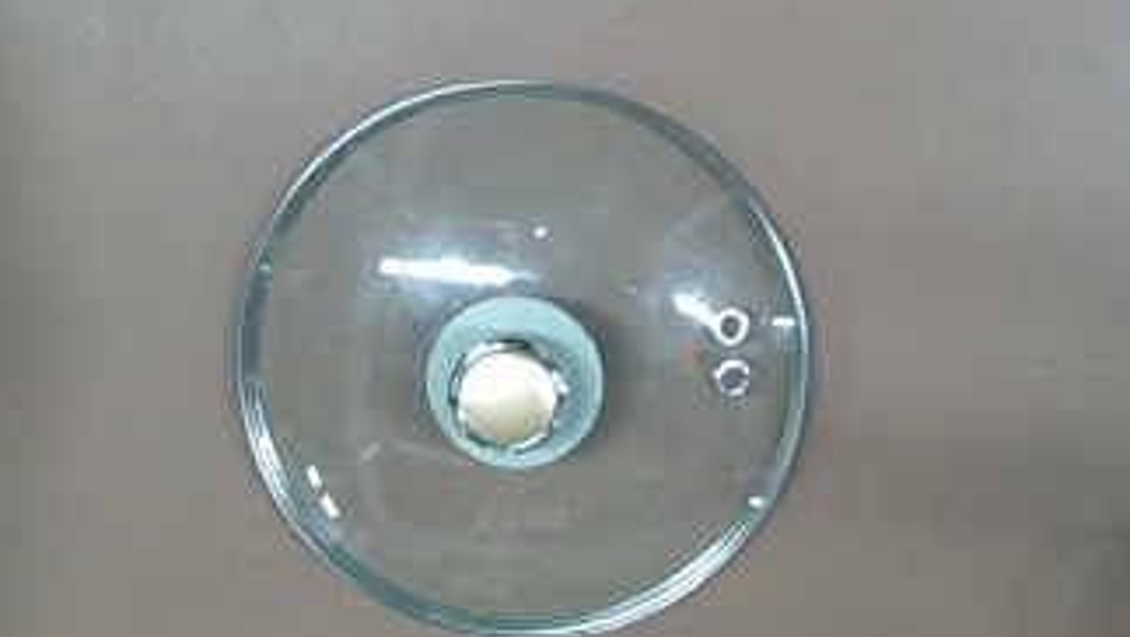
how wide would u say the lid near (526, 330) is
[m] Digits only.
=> 0.237
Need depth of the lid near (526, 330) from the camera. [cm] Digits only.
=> 54.0
